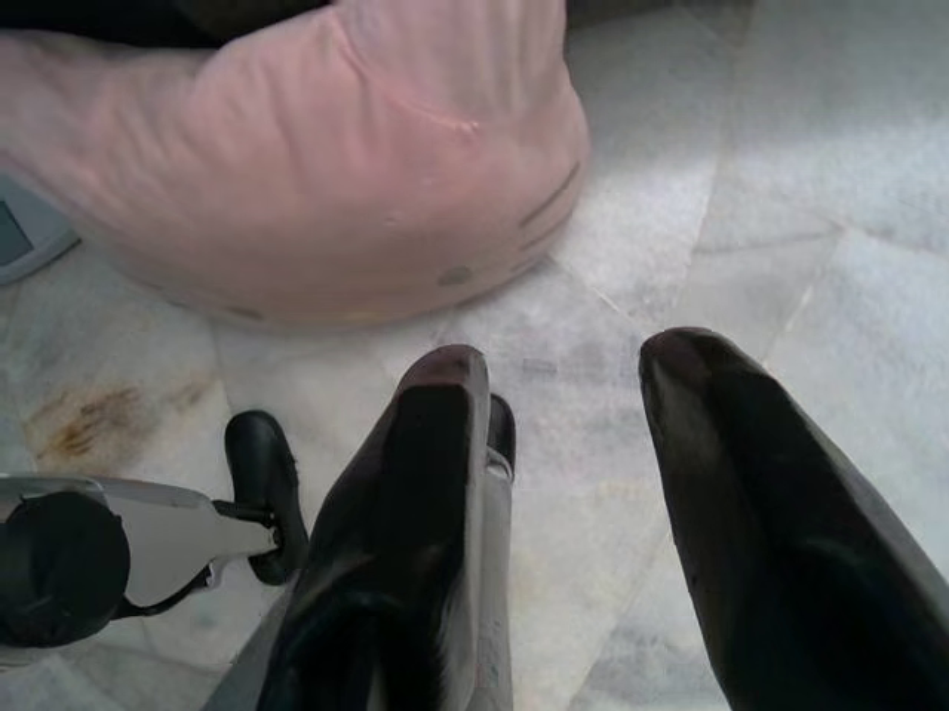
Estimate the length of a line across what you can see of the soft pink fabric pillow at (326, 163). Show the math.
Real size ~ 37.3 cm
Endpoints: (43, 191), (586, 139)
Size in the image = sqrt((586 - 43)**2 + (191 - 139)**2) = 545 px
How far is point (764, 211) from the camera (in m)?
0.59
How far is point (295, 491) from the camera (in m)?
0.62
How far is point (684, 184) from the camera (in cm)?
59.6
